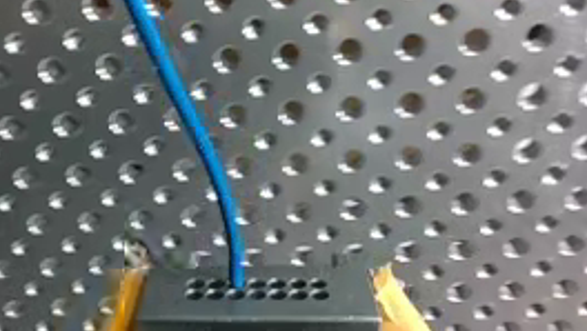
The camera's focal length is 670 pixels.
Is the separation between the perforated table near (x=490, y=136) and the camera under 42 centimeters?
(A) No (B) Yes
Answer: B
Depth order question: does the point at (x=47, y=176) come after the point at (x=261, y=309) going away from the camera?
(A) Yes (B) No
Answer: A
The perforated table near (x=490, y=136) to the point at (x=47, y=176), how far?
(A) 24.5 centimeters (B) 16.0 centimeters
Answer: B
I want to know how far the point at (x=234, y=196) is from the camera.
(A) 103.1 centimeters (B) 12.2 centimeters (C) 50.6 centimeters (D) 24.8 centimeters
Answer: D
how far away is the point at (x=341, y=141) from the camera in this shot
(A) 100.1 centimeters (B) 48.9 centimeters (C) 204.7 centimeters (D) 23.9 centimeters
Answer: D
